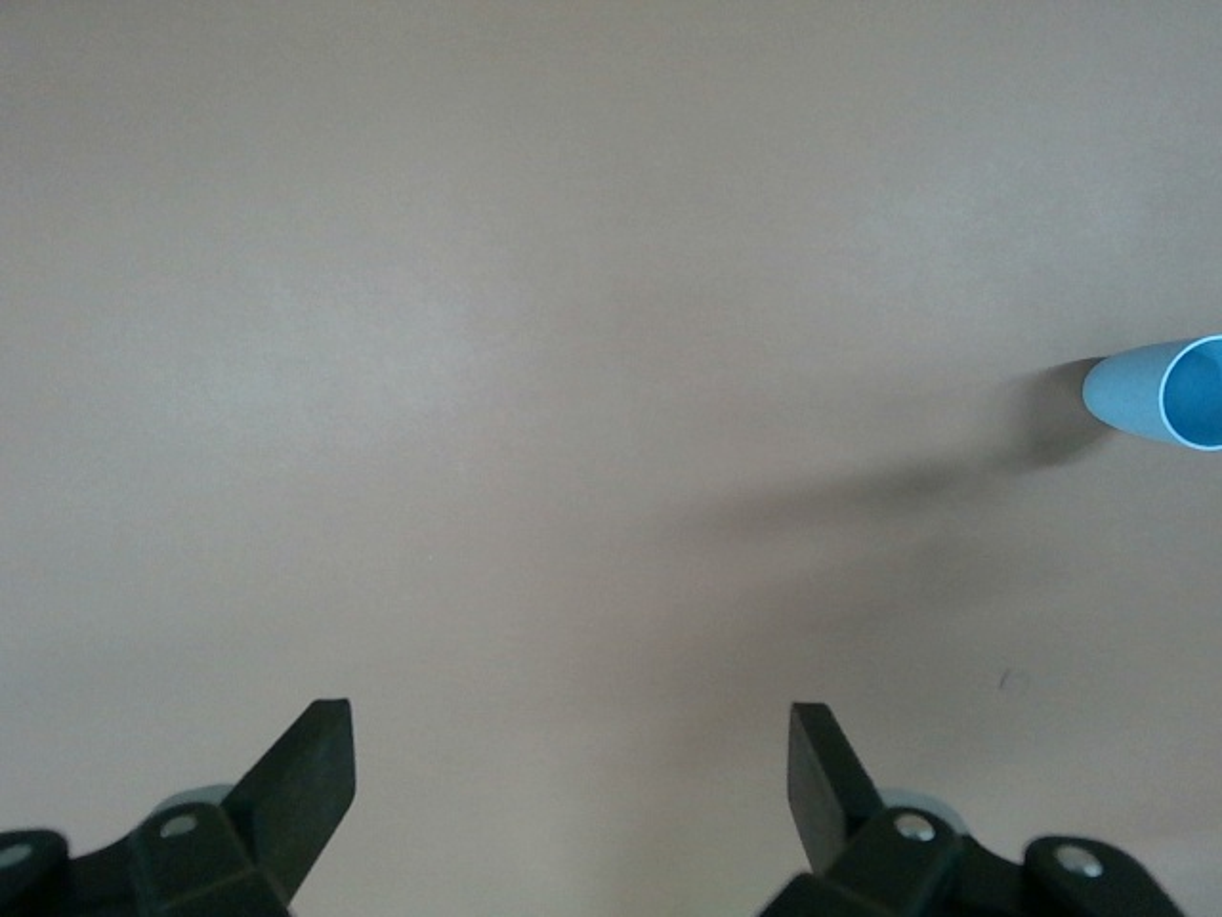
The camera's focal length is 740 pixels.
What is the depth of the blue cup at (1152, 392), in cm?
53.1
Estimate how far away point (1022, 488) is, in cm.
60.4
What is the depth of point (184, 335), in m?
0.585
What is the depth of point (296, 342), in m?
0.586
